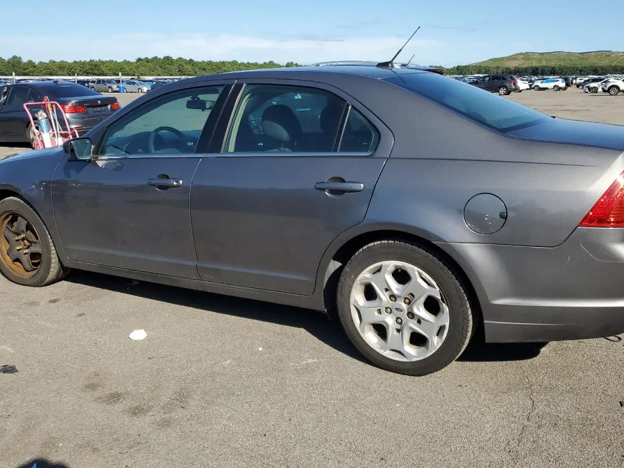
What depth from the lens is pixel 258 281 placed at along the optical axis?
12.7 ft

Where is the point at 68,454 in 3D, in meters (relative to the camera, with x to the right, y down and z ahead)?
(-1.11, 1.01, 2.91)

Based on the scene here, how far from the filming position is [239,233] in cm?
382

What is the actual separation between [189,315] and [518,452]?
251 cm

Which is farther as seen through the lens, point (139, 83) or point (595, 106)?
point (139, 83)

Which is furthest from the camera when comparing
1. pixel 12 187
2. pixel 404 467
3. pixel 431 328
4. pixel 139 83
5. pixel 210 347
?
pixel 139 83

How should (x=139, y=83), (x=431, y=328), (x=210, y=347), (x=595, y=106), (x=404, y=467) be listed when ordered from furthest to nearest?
(x=139, y=83)
(x=595, y=106)
(x=210, y=347)
(x=431, y=328)
(x=404, y=467)

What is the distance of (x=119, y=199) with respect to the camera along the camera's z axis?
4.28 meters

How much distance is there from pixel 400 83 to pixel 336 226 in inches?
36.9

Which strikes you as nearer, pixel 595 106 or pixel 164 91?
pixel 164 91

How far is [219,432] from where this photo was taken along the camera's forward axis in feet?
9.97

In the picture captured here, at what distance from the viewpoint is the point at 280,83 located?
3.90 metres

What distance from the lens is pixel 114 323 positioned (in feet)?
14.4

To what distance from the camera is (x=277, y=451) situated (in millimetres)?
2866

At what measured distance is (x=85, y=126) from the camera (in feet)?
46.1

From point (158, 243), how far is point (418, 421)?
82.3 inches

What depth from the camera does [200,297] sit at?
4.87 m

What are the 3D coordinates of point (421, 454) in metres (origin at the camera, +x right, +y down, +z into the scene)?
(0.49, 0.98, 2.80)

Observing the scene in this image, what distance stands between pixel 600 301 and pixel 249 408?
1826mm

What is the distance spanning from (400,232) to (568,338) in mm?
999

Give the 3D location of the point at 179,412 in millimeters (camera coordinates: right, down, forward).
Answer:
(-673, 911, 3224)

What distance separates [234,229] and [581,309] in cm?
200

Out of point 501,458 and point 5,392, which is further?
point 5,392
